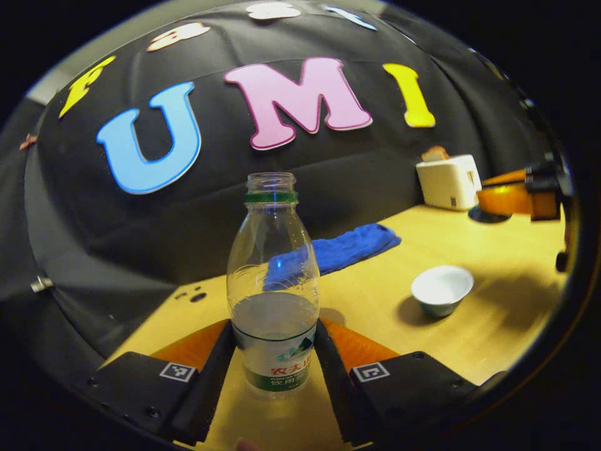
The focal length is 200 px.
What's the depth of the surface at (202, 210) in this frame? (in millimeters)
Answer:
470 mm.
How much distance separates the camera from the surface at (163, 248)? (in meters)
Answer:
0.479 m.
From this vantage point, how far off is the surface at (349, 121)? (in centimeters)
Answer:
46.9 cm.
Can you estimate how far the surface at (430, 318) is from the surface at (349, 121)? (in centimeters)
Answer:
52.3 cm.
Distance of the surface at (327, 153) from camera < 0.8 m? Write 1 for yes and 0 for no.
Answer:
1
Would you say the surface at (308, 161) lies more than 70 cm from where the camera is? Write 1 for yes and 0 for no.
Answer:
0
